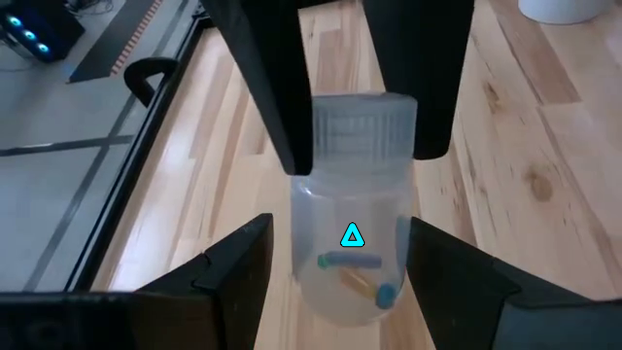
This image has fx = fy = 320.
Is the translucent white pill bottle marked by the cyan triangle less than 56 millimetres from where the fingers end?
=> Yes.
